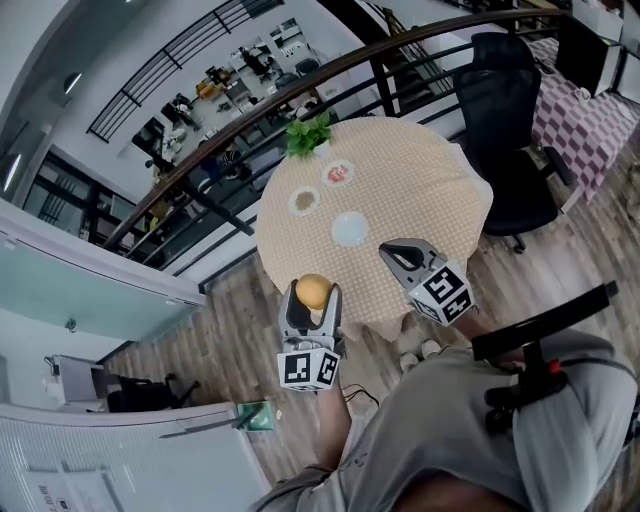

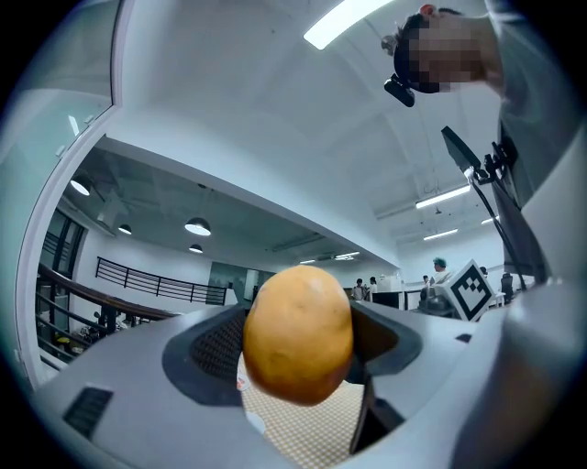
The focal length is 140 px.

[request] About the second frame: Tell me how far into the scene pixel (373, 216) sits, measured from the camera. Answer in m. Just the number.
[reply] 3.85
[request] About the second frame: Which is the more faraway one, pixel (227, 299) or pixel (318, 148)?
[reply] pixel (227, 299)
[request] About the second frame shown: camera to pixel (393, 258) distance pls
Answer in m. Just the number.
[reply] 4.42
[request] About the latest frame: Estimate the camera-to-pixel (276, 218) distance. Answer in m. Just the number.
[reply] 4.64
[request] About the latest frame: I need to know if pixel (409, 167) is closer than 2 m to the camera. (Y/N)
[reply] N.
